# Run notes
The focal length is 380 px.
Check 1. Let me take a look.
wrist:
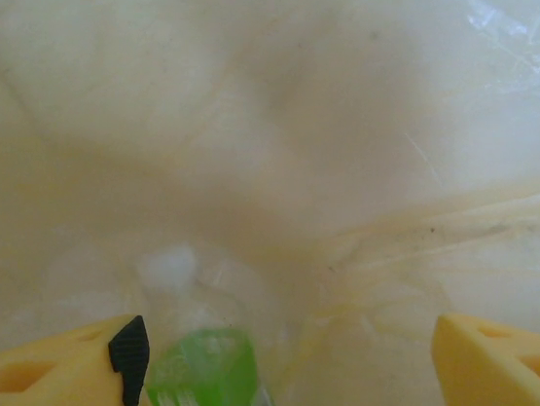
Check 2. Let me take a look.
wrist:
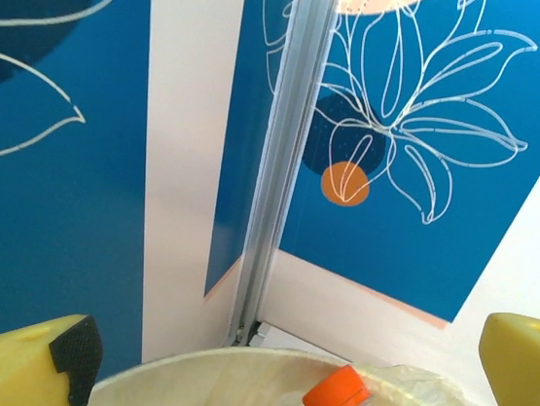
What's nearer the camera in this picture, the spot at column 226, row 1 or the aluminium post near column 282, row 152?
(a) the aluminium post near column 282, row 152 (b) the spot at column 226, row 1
(b)

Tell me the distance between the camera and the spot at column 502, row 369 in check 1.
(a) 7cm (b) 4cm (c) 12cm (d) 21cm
(a)

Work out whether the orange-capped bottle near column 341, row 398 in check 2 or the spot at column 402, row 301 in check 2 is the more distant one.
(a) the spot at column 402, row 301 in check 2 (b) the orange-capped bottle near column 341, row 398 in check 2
(a)

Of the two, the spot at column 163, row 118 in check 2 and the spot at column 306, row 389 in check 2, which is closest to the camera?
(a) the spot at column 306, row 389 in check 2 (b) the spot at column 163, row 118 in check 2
(a)

